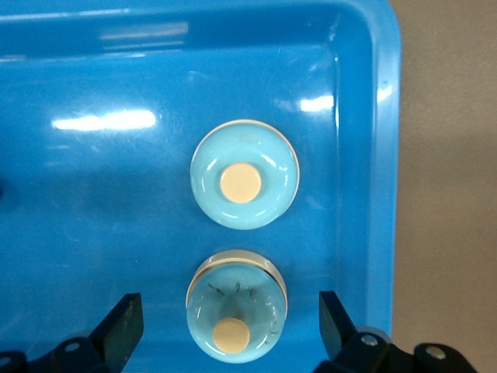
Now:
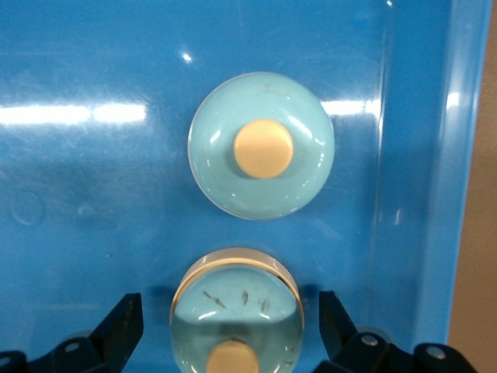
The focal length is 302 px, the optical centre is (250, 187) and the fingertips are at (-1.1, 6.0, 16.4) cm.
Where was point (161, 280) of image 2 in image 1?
[178, 277]
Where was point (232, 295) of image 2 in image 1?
[228, 285]
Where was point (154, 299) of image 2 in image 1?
[174, 291]
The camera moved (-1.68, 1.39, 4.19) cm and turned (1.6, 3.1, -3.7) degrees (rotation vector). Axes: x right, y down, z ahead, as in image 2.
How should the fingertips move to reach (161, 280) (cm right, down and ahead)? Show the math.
In image 1: (178, 277)
Lens distortion: small
Corrected for the turn = (178, 277) rotated by (-1.6, -3.1, 3.7) degrees = (154, 282)
Disparity in x = 154 − 161 = -7 px, too small to triangulate
Depth by eye ≈ 15.3 cm
Right of the camera = (x − centre x) × depth / focal length = (161 − 250) × 15.3 / 302 = -4.5 cm
Down from the camera = (y − centre y) × depth / focal length = (280 − 187) × 15.3 / 302 = 4.7 cm
From the fingertips = (right, down, depth) − fingertips = (-4.5, 4.7, 15.3) − (-1.1, 6.0, 16.4) = (-3.4, -1.3, -1.1) cm
Between the fingers? maybe
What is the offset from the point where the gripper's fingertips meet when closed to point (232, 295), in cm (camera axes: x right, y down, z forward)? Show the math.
In image 1: (228, 285)
Lens distortion: small
Corrected for the turn = (228, 285) rotated by (-1.6, -3.1, 3.7) degrees = (205, 293)
Disparity in x = 205 − 232 = -27 px
Pixels from centre = 205 − 250 = -45 px
Depth = (focal length × move right − pixels from centre × move ahead) / disparity = (302 × (-1.68) − (-45) × 4.19) / (-27) = (-507.36 − (-188.55)) / (-27) = -318.81 / (-27) = 11.8 cm
Right of the camera = (x − centre x) × depth / focal length = (232 − 250) × 11.8 / 302 = -0.7 cm
Down from the camera = (y − centre y) × depth / focal length = (295 − 187) × 11.8 / 302 = 4.2 cm
From the fingertips = (right, down, depth) − fingertips = (-0.7, 4.2, 11.8) − (-1.1, 6.0, 16.4) = (0.4, -1.8, -4.6) cm
Between the fingers? no
